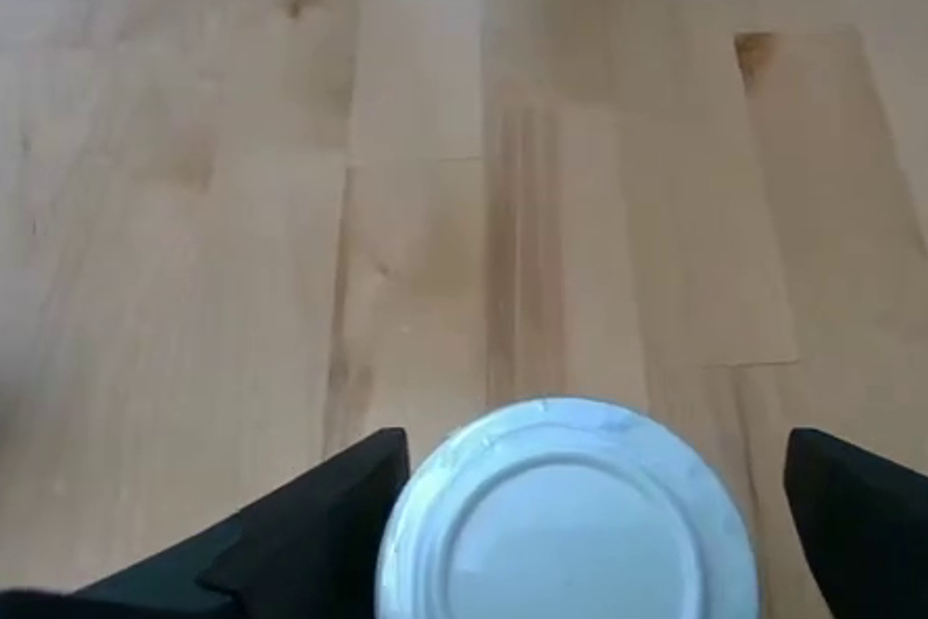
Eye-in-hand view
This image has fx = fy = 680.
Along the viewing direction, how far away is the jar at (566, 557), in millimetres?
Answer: about 75 millimetres
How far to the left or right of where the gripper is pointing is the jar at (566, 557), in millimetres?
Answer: left: 6 millimetres
